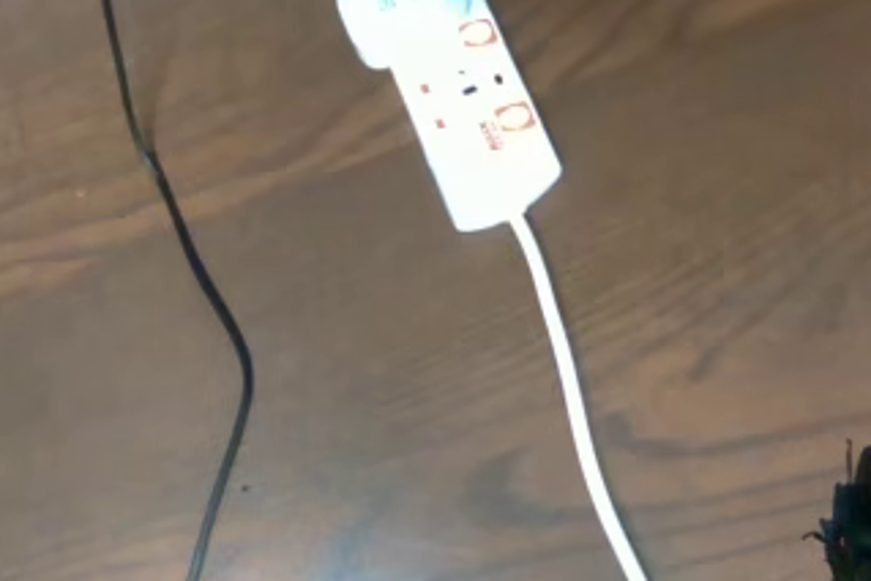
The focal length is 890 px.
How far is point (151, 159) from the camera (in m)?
0.534
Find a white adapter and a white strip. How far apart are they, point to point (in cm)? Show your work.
White adapter: pixel (424, 34), depth ≈ 47.9 cm
White strip: pixel (522, 227), depth ≈ 49.1 cm
Difference in the image plane ≈ 11.8 cm
Depth difference = 49.1 - 47.9 = 1.2 cm
Total distance = √(difference in the image plane² + depth difference²) = √(11.8² + 1.2²) = 11.9 cm
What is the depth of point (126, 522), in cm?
49.1
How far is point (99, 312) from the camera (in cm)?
51.8
